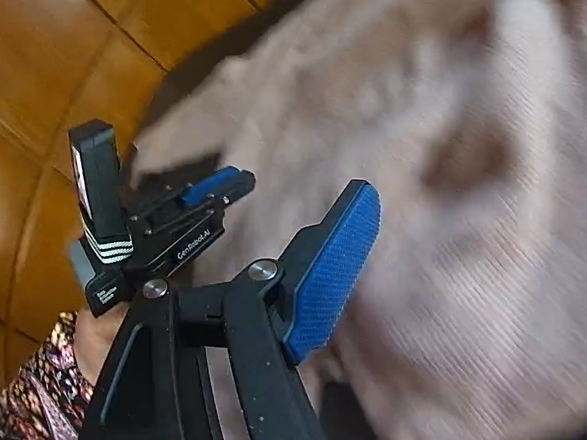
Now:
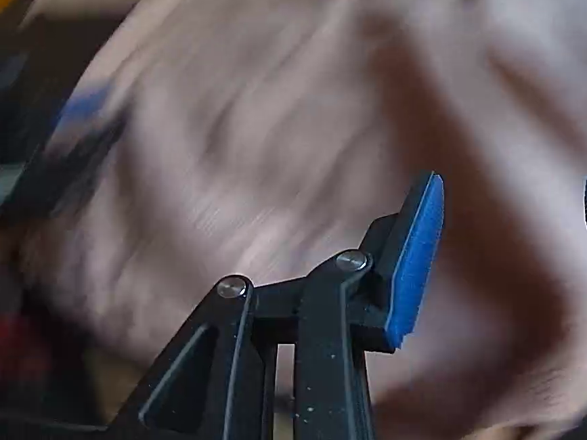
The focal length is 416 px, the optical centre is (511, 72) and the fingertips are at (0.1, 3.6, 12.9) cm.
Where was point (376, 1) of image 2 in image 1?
[475, 10]
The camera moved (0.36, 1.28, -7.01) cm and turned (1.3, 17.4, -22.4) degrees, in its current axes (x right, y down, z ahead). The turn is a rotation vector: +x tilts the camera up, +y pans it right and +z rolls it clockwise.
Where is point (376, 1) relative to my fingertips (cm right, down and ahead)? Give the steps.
Same point in image 1: (475, 10)
Lens distortion: too large to triangulate
Estimated depth ≈ 33.9 cm
Right of the camera ≈ -11.5 cm
Down from the camera ≈ -6.1 cm
From the fingertips = (right, down, depth) − fingertips = (-11.5, -6.1, 33.9) − (0.1, 3.6, 12.9) = (-11.6, -9.7, 21.0) cm
If I closed now, would that point be between the fingertips? no
